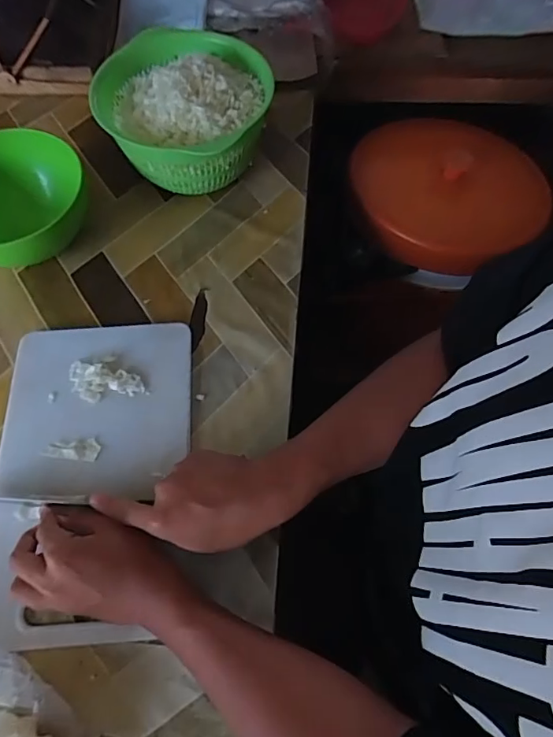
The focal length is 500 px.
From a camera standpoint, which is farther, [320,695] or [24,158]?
[24,158]

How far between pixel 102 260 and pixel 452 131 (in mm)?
657

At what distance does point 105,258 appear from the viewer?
2.129 feet

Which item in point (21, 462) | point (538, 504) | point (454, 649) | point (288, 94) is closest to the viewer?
point (538, 504)

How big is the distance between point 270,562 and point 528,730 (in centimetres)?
27.0

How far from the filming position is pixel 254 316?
0.609 m

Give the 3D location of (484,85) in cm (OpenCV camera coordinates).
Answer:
(35.2, -48.1, 82.9)

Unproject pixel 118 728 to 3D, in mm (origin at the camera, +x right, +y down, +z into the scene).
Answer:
(-135, 308, 434)

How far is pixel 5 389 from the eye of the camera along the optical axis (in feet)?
1.842

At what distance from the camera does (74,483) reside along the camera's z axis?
516mm

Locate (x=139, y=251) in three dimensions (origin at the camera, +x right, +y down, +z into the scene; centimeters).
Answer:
(-18.1, -15.5, 65.7)

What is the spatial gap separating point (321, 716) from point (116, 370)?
15.18 inches

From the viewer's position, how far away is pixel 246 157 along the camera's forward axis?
2.097ft

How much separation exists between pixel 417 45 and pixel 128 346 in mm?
697

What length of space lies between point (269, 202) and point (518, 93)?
51.6 cm

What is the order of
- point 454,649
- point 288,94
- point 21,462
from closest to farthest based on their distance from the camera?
point 454,649
point 21,462
point 288,94

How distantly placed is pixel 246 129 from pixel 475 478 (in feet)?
1.555

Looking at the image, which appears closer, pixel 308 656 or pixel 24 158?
pixel 308 656

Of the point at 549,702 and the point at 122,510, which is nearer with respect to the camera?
the point at 549,702

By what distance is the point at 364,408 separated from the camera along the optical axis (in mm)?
454

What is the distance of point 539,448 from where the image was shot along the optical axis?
283 millimetres

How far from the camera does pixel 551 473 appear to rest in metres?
0.274

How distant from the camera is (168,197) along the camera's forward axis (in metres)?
0.682
